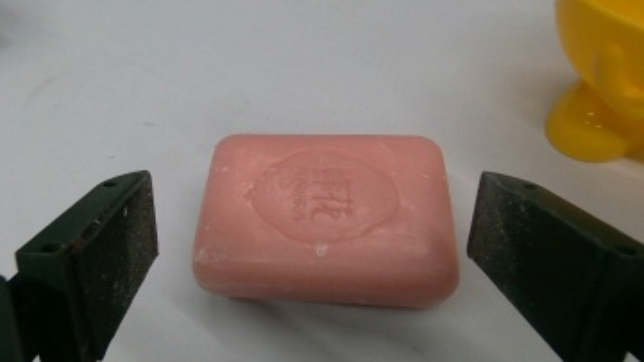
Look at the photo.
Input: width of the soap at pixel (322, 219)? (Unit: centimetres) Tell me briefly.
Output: From the image, the width of the soap at pixel (322, 219) is estimated at 5.3 centimetres.
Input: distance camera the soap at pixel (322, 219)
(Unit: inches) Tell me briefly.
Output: Relative to the camera, the soap at pixel (322, 219) sits at a depth of 4.4 inches.
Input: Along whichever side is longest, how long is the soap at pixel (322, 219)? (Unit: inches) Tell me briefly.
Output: The length of the soap at pixel (322, 219) is about 2.9 inches.
